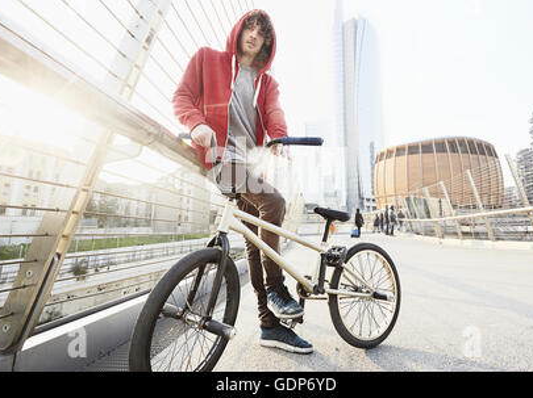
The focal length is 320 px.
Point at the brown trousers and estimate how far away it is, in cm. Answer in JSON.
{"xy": [257, 259], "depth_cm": 165.0}
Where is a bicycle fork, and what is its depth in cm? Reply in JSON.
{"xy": [213, 296], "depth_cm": 119.0}
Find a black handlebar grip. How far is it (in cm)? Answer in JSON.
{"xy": [296, 141], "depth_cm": 142.5}
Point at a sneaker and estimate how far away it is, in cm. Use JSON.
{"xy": [284, 340], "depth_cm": 147.1}
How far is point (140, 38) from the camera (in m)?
1.382
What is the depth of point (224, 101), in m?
1.540
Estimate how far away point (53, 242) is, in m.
1.139
